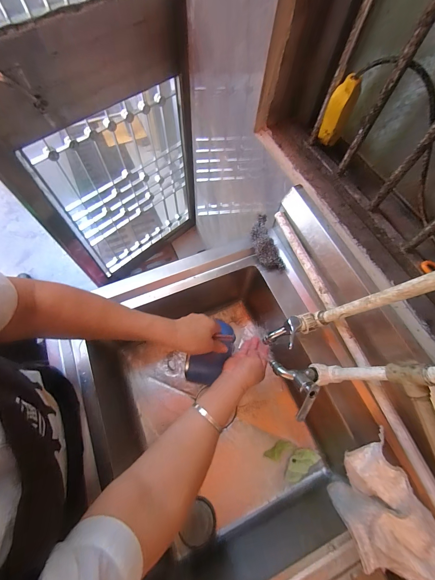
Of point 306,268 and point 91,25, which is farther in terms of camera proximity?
point 91,25

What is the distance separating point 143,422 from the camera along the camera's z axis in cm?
65.4

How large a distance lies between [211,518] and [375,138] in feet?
2.869

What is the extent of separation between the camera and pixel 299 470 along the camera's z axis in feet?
2.051

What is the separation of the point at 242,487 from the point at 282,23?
96.7 cm

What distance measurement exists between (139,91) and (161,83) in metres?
0.106

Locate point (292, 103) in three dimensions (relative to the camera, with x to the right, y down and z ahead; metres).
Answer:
(0.175, -0.435, 0.592)

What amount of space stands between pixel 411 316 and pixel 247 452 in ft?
1.602

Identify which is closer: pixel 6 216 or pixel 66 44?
pixel 66 44

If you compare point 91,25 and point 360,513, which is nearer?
point 360,513

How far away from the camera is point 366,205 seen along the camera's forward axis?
51.1cm

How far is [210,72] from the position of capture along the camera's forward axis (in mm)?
858

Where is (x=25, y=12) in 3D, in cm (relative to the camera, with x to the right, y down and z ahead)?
(-40.6, -58.6, 53.7)

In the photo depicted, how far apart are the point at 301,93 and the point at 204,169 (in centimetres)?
73.7

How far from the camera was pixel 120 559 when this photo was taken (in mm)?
220

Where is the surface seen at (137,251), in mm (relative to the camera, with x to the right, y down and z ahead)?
(-440, -210, 1393)

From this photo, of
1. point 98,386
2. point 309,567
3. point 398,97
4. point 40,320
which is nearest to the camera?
point 40,320

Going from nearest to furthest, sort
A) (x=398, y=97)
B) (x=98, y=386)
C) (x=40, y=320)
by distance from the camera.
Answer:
1. (x=40, y=320)
2. (x=398, y=97)
3. (x=98, y=386)

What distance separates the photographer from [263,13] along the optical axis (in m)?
0.704

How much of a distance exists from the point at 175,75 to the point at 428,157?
0.794 meters

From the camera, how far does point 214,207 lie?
58.69 inches

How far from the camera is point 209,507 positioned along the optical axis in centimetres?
57.7

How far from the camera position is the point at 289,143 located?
0.615 meters
